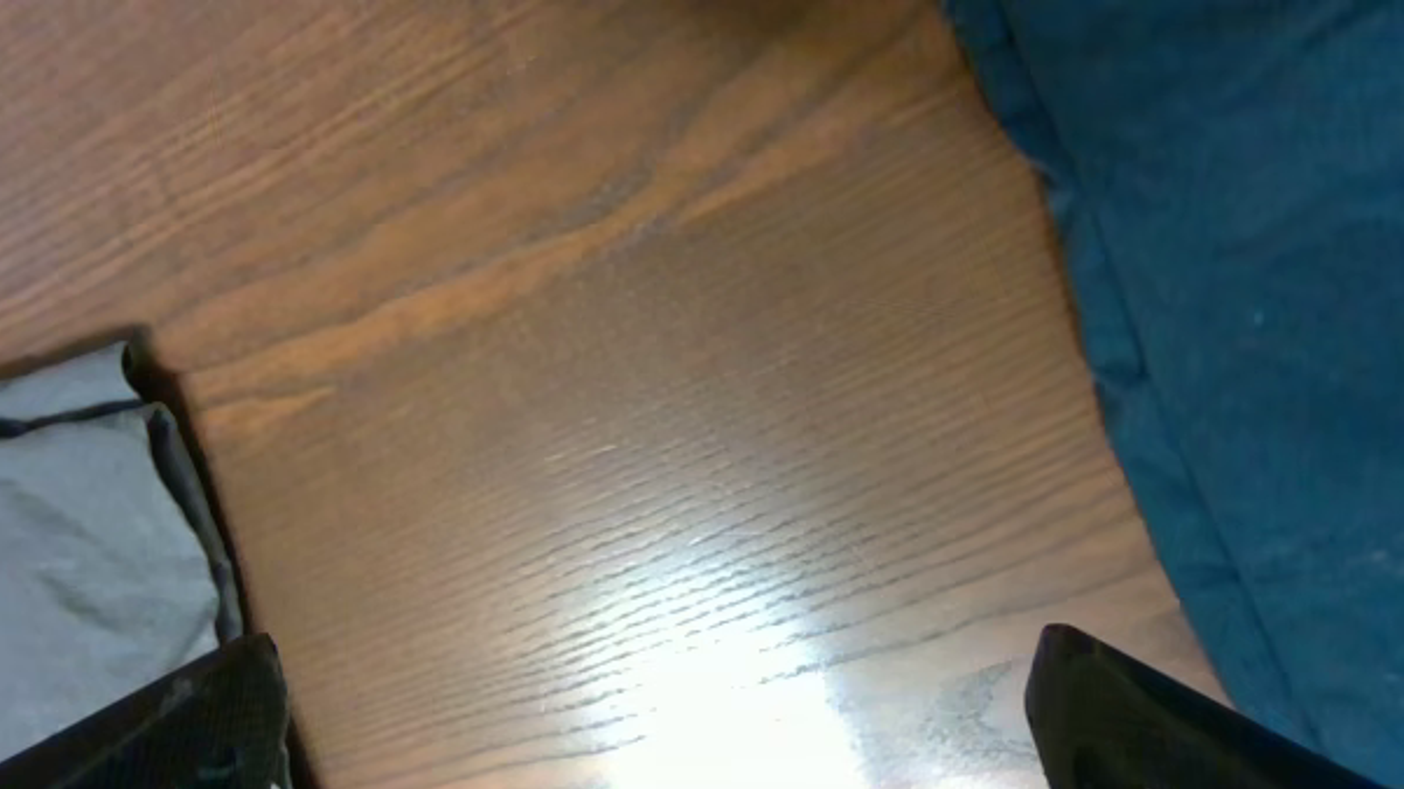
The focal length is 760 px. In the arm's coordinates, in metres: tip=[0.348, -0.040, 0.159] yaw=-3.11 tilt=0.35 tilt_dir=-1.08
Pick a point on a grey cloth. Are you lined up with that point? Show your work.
Grey cloth: pixel (73, 584)
Where the gripper would land: (732, 461)
Error right in the picture ~ -0.275 m
Error up in the picture ~ -0.061 m
Picture right, in the arm's axes = (cos(yaw), sin(yaw)) = (cos(-3.11), sin(-3.11)) = (-1.000, -0.032)
Picture up, in the arm's axes = (-sin(yaw), cos(yaw)) = (0.032, -1.000)
Move = error right * picture right + error up * picture up = -0.275 * (-1.000, -0.032) + (-0.061) * (0.032, -1.000) = (0.273, 0.070) m
New position = tip + move = (0.348, -0.040) + (0.273, 0.070) = (0.621, 0.030) m
Distance to move = sqrt(0.273**2 + 0.070**2) = 0.282 m
Lined up (within 0.02 m)? 0.282 >= 0.02, so no
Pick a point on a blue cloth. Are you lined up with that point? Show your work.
Blue cloth: pixel (1199, 113)
Where the gripper would land: (732, 461)
Error right in the picture ~ 0.130 m
Error up in the picture ~ 0.106 m
Picture right, in the arm's axes = (cos(yaw), sin(yaw)) = (cos(-3.11), sin(-3.11)) = (-1.000, -0.032)
Picture up, in the arm's axes = (-sin(yaw), cos(yaw)) = (0.032, -1.000)
Move = error right * picture right + error up * picture up = 0.130 * (-1.000, -0.032) + 0.106 * (0.032, -1.000) = (-0.127, -0.110) m
New position = tip + move = (0.348, -0.040) + (-0.127, -0.110) = (0.221, -0.150) m
Distance to move = sqrt((-0.127)**2 + (-0.110)**2) = 0.168 m
Lined up (within 0.02 m)? 0.168 >= 0.02, so no
